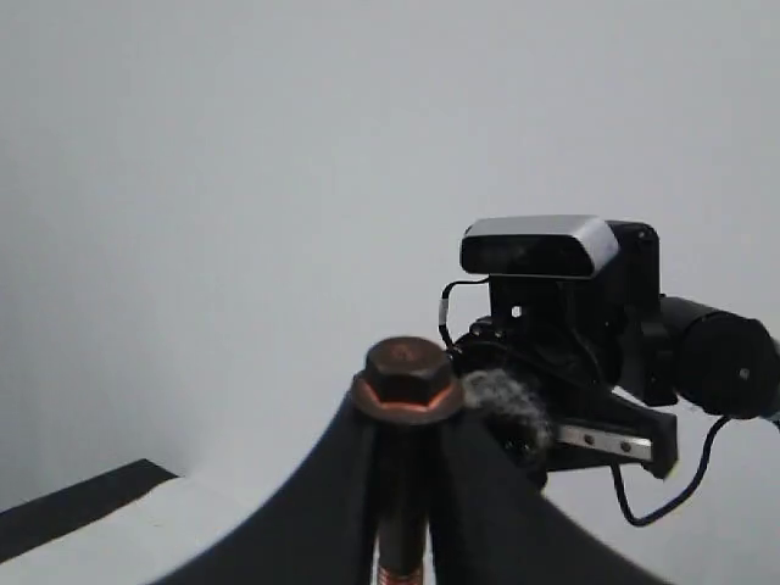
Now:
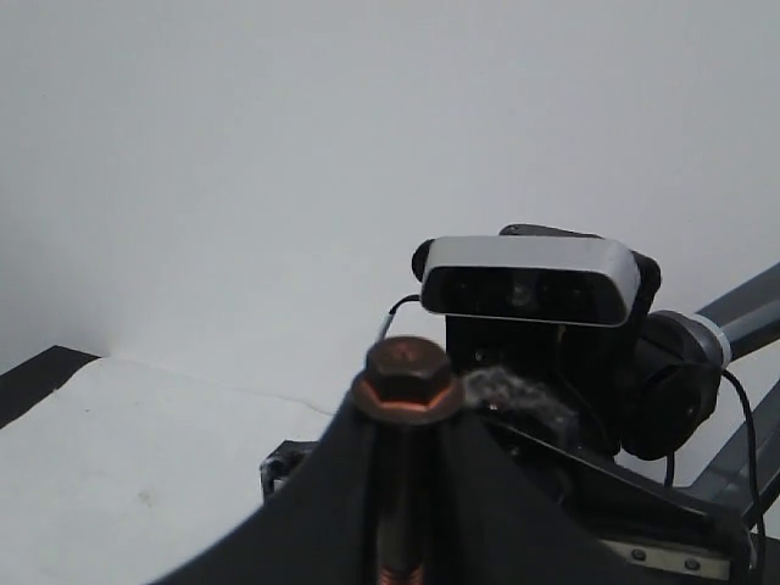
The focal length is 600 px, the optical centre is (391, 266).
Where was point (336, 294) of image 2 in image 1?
hidden
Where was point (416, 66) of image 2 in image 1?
hidden
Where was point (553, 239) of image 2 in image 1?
moved
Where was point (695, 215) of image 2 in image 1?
out of view
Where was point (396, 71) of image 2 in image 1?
hidden
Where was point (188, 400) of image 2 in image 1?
hidden
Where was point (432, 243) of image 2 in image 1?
moved
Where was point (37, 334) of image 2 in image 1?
[131, 446]
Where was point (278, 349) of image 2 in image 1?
hidden
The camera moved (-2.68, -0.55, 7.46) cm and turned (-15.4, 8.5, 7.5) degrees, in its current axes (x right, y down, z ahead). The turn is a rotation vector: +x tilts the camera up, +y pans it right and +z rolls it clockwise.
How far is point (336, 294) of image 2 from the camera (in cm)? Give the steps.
Match in image 1: hidden, so can't triangulate
Estimated depth ≈ 65.2 cm
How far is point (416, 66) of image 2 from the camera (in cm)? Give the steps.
Match in image 1: hidden, so can't triangulate
Estimated depth ≈ 53.6 cm
